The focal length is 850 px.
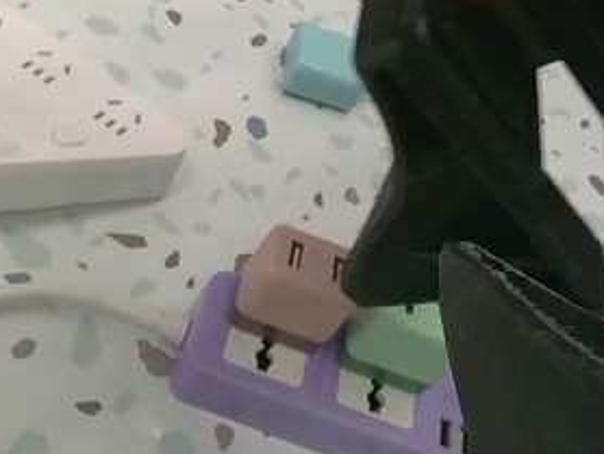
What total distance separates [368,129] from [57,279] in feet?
0.679

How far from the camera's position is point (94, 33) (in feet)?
1.478

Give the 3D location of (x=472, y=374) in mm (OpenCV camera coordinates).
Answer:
(26, 22, 133)

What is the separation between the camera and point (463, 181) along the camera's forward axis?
209mm

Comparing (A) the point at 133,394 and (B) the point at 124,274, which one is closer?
(A) the point at 133,394

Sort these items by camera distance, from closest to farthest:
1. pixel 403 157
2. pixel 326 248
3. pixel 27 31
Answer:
pixel 403 157
pixel 326 248
pixel 27 31

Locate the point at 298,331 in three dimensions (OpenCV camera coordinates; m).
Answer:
(-0.002, 0.040, 0.343)

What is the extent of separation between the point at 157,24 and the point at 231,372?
0.223 metres

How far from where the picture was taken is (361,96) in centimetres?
50.5

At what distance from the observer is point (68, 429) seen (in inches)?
13.19

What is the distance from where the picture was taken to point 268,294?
32.9 cm

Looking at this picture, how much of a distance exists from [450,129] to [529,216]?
0.110 feet

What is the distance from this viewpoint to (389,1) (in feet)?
0.572

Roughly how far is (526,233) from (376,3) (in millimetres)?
69

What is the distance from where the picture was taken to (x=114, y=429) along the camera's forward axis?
34.2 centimetres

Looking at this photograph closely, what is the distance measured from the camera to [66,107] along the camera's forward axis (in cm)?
37.0

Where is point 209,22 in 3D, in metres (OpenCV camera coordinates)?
(-0.055, -0.121, 0.489)

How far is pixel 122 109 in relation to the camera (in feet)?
1.270

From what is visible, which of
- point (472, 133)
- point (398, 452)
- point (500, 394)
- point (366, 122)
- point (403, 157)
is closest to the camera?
point (500, 394)

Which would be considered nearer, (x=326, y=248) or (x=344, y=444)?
(x=326, y=248)

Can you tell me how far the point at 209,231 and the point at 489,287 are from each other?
0.296 metres

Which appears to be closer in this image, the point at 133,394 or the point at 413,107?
the point at 413,107

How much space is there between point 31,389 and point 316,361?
0.375 ft
